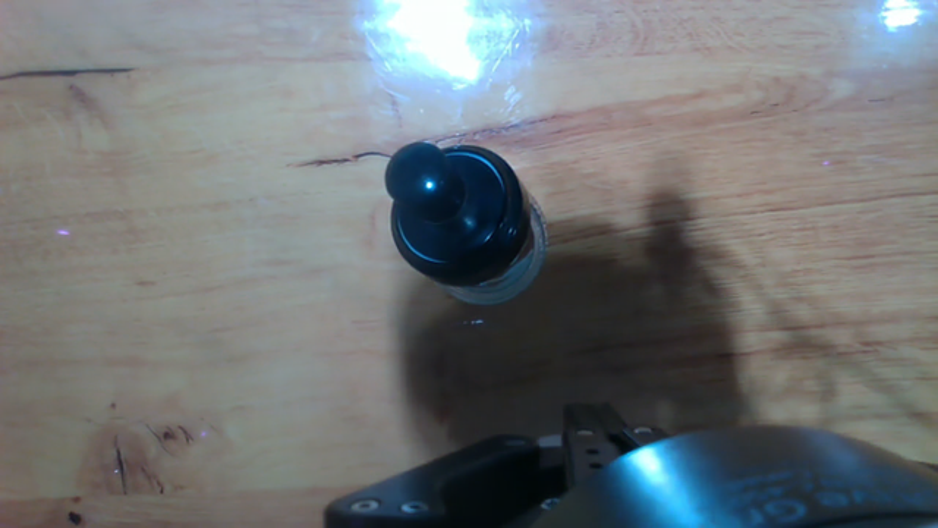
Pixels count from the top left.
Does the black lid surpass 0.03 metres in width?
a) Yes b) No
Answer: a
